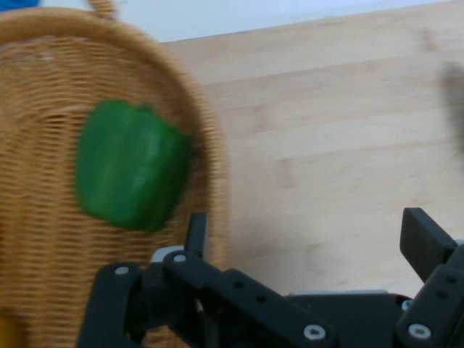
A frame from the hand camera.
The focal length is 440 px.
| the green bell pepper width, estimated | 7.5 cm |
| distance camera to the green bell pepper | 26.7 cm |
| camera-to-wooden cutting board distance | 33.3 cm |
| real distance the wooden cutting board located at (333,138) to the green bell pepper located at (130,165) | 15.5 cm |
